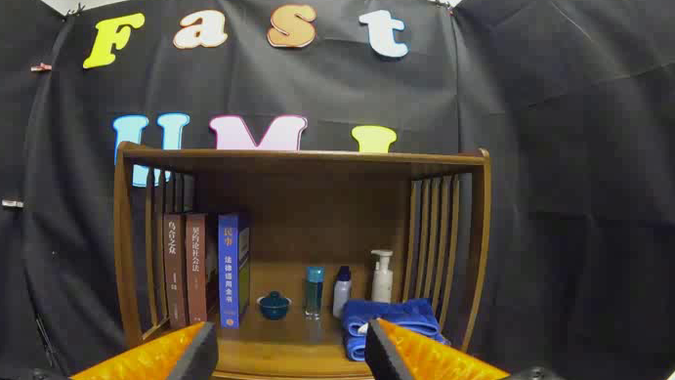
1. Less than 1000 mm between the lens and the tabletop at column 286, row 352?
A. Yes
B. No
A
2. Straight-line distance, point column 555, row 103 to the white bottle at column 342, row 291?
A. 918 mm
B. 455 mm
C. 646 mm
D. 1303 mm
A
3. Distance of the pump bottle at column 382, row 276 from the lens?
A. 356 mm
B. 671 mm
B
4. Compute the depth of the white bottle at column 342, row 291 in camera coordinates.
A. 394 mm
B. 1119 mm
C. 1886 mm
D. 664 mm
D
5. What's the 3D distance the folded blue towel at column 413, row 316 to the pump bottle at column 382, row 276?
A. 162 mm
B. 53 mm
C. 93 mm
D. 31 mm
A
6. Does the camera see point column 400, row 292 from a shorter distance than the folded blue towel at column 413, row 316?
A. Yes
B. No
B
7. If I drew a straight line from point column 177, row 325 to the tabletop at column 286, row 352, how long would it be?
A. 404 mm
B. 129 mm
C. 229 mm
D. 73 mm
C
